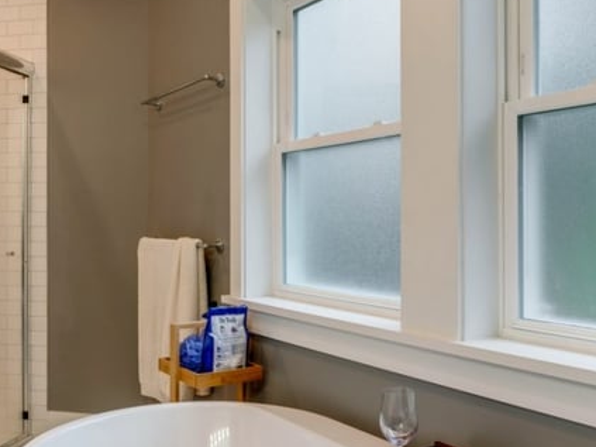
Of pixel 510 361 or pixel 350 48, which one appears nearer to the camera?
pixel 510 361

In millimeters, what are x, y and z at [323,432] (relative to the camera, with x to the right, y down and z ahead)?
(72, 604, 1821)

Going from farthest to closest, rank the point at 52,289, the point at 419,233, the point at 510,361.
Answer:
the point at 52,289
the point at 419,233
the point at 510,361

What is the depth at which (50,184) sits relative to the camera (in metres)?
3.54

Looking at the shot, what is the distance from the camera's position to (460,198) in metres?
1.52

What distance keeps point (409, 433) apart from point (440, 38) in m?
0.93

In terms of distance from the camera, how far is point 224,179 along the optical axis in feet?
8.69

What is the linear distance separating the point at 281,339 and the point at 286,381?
0.16 metres

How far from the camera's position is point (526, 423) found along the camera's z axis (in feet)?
4.57

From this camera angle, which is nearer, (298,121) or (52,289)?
(298,121)

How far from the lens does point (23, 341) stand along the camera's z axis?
350 cm

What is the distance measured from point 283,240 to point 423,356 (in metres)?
0.95

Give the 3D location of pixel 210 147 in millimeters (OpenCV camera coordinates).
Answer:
(-385, -330, 2769)

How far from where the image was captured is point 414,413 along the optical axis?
1404mm

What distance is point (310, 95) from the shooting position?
2.39 m

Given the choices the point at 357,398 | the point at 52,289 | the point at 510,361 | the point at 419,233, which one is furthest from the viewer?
the point at 52,289

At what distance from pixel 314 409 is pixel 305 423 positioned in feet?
0.69

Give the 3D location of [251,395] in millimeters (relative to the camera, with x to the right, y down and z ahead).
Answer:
(-181, 662, 2417)

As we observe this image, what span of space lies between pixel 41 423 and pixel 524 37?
3176 millimetres

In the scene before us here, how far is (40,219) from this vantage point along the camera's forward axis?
3549 millimetres

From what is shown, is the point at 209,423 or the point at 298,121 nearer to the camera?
the point at 209,423

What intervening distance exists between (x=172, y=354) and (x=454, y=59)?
4.96 ft

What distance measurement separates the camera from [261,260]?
8.18 ft
